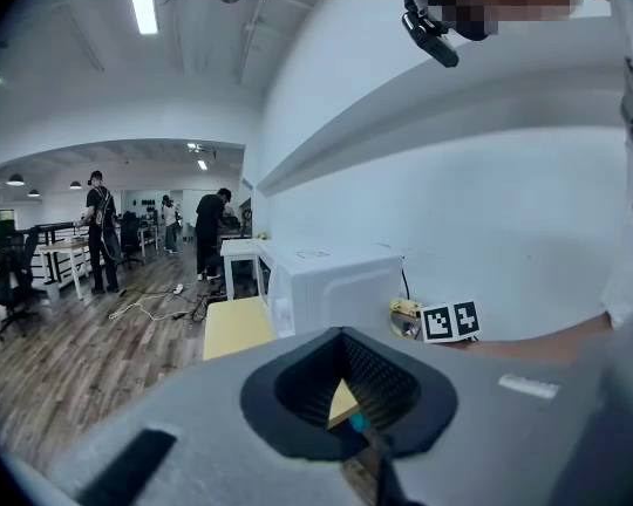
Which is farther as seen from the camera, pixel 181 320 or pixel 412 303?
pixel 181 320

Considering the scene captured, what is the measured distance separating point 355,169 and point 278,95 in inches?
61.61

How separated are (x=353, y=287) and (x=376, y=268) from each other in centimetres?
7.4

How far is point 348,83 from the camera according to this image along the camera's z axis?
501mm

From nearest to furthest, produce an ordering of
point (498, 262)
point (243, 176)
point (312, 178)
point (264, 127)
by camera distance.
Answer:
point (498, 262) → point (312, 178) → point (264, 127) → point (243, 176)

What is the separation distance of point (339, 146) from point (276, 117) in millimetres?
1118

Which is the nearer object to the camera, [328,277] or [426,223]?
[328,277]

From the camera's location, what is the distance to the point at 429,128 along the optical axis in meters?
0.414

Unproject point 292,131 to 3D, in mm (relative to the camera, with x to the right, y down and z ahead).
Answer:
(-177, -804, 1034)

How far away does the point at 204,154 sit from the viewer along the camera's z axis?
4.256 m

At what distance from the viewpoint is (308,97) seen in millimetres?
810

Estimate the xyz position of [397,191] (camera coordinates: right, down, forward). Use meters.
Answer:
(0.286, -0.219, 0.564)

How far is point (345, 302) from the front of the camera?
0.345 m

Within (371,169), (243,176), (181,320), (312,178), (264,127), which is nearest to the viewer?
(371,169)

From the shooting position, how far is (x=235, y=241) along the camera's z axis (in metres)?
1.916

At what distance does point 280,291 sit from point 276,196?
184.8 centimetres

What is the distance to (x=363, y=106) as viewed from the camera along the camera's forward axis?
1.606 ft

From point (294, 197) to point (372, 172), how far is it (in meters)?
0.913

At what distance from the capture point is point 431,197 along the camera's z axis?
0.452 metres

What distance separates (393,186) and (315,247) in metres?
0.364

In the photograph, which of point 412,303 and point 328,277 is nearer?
point 328,277

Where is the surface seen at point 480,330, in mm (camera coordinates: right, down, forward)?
(269, 137, 212)

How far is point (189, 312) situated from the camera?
1.782 meters
